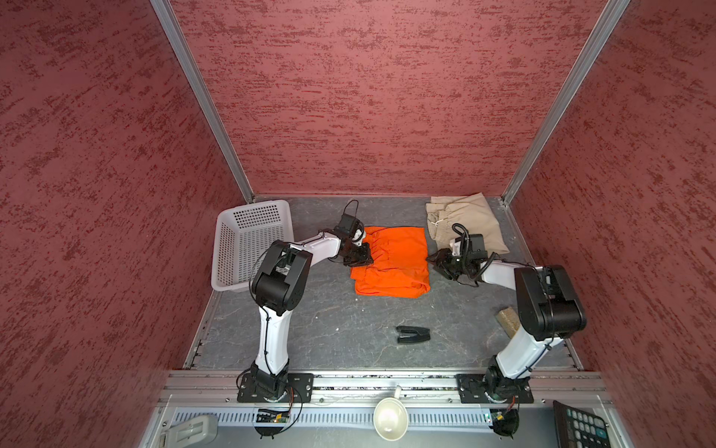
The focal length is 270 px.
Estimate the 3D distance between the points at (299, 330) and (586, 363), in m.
0.893
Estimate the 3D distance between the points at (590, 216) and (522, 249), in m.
0.319
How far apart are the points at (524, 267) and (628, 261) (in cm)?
40.0
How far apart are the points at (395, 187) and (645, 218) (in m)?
0.814
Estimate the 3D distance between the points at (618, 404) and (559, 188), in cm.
64.7
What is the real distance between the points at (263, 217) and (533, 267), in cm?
94.1
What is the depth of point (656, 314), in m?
0.629
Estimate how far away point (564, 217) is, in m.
0.916
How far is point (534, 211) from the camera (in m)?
1.089
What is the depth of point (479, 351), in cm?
82.5
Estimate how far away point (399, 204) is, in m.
1.216
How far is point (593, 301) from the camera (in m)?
0.801
